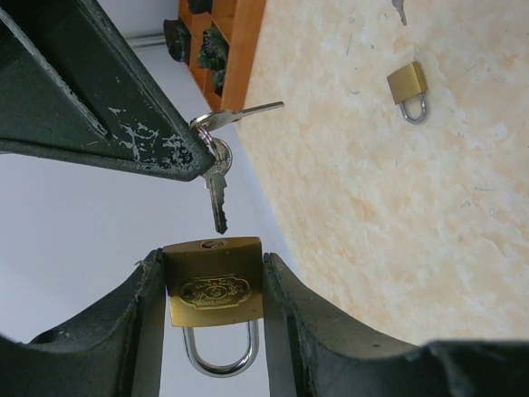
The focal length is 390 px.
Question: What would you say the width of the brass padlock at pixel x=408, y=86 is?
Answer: 33 mm

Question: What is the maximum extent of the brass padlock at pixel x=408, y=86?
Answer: 58 mm

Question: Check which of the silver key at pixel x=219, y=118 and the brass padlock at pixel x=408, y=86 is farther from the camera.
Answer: the brass padlock

